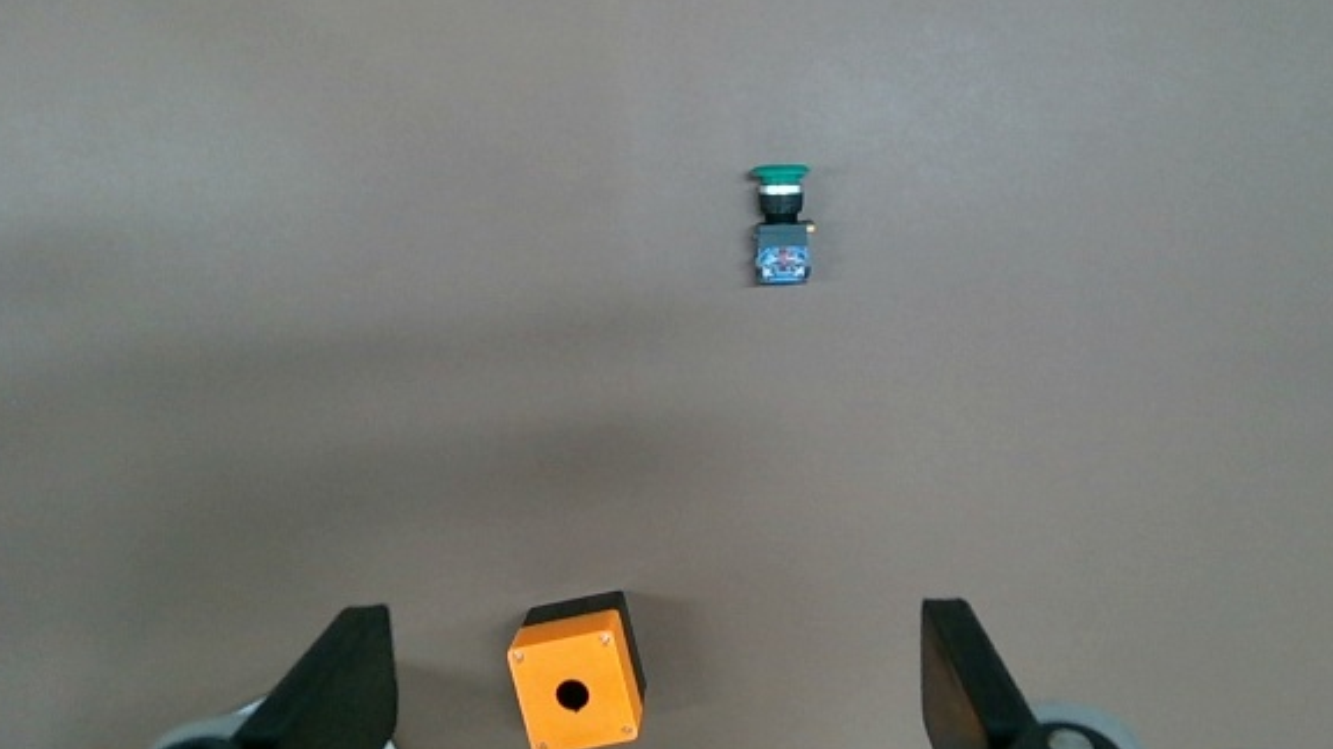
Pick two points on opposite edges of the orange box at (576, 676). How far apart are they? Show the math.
True span ≈ 9.5 cm
Endpoints: (562, 604), (591, 747)
Apparent span = √((591 - 562)² + (747 - 604)²) = 146 px
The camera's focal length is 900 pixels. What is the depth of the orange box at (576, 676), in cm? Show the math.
Distance = focal length · true span / apparent span = 900 · 9.5 / 146 = 58.6 cm
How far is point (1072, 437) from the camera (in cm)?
62.8
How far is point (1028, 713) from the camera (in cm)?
11.5
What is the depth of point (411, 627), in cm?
65.3
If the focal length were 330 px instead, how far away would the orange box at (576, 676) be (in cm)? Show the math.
Distance = focal length · true span / apparent span = 330 · 9.5 / 146 = 21.5 cm
